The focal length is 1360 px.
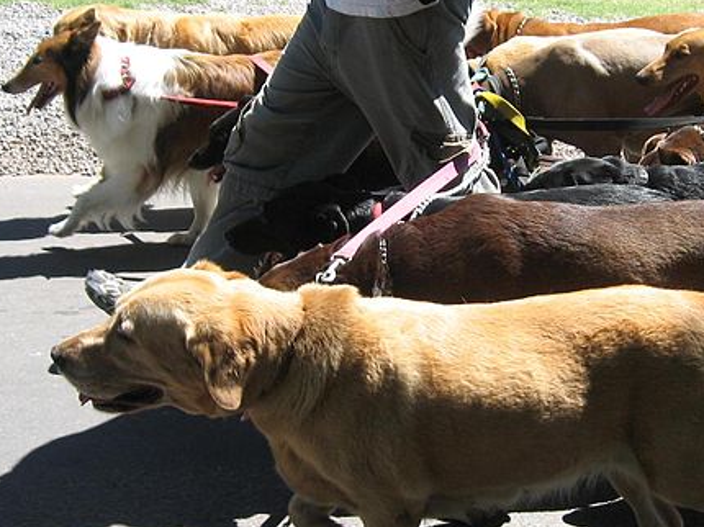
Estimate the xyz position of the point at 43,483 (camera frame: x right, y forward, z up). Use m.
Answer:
(-1.14, 5.20, -0.81)

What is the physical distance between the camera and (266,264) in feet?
17.2

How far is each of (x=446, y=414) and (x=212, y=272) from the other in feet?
2.72

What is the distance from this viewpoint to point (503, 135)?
20.7 feet

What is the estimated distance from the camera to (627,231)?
475cm

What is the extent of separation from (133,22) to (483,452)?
5.85 metres

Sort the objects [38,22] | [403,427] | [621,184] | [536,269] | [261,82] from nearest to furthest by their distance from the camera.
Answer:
[403,427] → [536,269] → [621,184] → [261,82] → [38,22]

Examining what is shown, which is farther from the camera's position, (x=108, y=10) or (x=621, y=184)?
(x=108, y=10)

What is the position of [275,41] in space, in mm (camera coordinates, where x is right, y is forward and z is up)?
(-518, 9273, 1511)

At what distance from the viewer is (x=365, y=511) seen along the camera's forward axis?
404 centimetres

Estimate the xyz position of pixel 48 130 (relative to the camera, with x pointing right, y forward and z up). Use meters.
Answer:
(-2.32, 10.58, 1.03)

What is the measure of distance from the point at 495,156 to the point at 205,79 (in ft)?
8.21

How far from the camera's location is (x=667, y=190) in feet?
18.6

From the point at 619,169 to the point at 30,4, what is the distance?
1015cm

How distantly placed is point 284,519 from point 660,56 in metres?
4.75

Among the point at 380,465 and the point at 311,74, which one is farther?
the point at 311,74

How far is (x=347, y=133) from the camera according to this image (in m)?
5.58

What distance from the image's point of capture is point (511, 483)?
4.06m

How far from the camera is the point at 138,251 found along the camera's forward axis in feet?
27.4

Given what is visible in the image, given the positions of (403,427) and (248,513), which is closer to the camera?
(403,427)

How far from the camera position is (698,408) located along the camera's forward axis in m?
3.92

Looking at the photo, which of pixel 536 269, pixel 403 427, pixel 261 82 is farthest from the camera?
pixel 261 82

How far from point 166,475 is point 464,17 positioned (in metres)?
2.07
